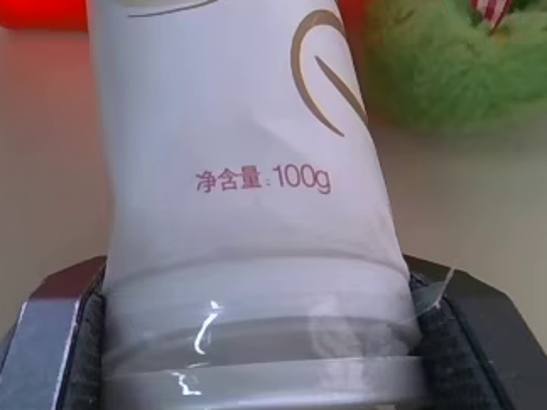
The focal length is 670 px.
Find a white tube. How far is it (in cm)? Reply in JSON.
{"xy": [255, 284], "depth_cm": 7.5}
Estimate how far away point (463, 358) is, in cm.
6.9
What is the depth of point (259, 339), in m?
0.071
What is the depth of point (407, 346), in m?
0.076
